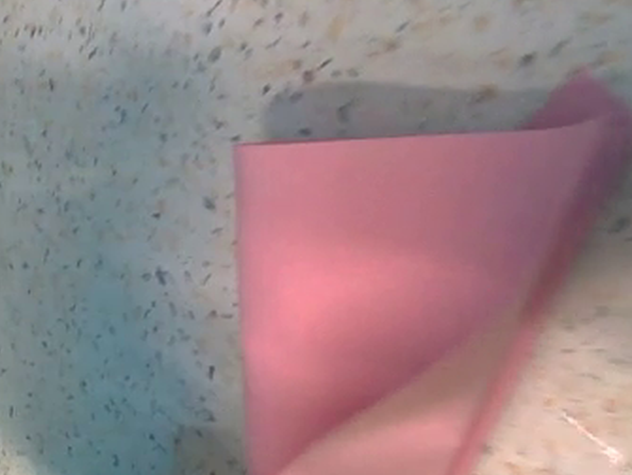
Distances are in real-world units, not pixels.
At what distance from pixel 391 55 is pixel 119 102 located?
0.09 metres

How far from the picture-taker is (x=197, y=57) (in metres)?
0.18

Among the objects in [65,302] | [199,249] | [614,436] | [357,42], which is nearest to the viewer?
[614,436]

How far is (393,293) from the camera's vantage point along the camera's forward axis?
0.15 meters

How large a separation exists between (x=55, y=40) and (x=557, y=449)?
176mm

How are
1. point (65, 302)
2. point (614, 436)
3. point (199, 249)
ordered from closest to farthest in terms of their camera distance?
point (614, 436)
point (199, 249)
point (65, 302)

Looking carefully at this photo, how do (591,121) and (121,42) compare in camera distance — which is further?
(121,42)

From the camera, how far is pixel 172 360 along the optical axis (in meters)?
0.19

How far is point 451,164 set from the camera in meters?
0.14

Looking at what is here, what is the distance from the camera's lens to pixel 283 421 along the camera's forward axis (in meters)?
0.17

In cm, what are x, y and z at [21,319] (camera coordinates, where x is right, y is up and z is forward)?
(-9.9, -2.7, 23.8)

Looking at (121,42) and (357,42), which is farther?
(121,42)

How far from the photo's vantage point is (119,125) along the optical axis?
0.20 meters

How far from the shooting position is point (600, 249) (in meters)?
0.13

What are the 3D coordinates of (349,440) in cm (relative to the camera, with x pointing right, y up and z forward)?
(0.7, -4.2, 15.2)

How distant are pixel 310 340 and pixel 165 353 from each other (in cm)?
5.2

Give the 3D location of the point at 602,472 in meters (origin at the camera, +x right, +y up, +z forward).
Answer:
(0.049, -0.040, 0.128)

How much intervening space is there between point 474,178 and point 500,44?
0.02 meters

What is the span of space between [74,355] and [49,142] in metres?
0.07

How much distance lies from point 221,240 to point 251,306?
0.061 ft

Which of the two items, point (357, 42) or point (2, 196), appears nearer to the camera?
point (357, 42)

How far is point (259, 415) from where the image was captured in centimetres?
17.2

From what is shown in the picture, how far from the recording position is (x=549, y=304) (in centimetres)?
13.2
